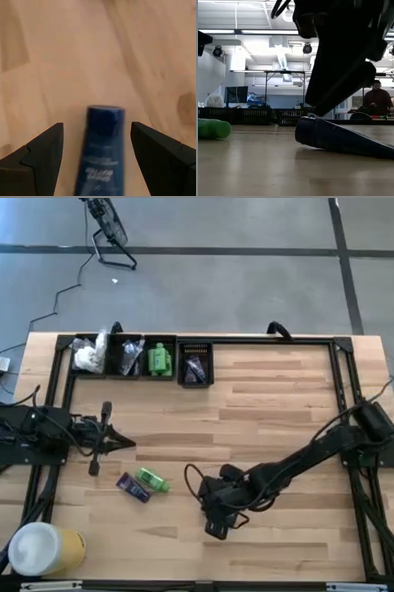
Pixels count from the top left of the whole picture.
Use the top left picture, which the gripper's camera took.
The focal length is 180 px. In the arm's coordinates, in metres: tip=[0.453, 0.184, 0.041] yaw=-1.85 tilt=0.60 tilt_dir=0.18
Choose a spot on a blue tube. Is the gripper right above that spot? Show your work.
Blue tube: at (103, 148)
Going straight down, the gripper lands at: (104, 128)
Offset right in the picture: about -0.002 m
Offset up in the picture: about -0.014 m
Picture right, in the arm's axes = (cos(yaw), sin(yaw)) = (cos(-1.85), sin(-1.85)) = (-0.276, -0.961)
Picture up, in the arm's axes = (-sin(yaw), cos(yaw)) = (0.961, -0.276)
Move = offset right * picture right + offset up * picture up = -0.002 * (-0.276, -0.961) + (-0.014) * (0.961, -0.276) = (-0.013, 0.006) m
Goal = tip + move = (0.453, 0.184) + (-0.013, 0.006) = (0.440, 0.190) m
Distance to move = sqrt((-0.013)^2 + 0.006^2) = 0.014 m
Lined up (within 0.02 m)? 0.014 < 0.02, so yes
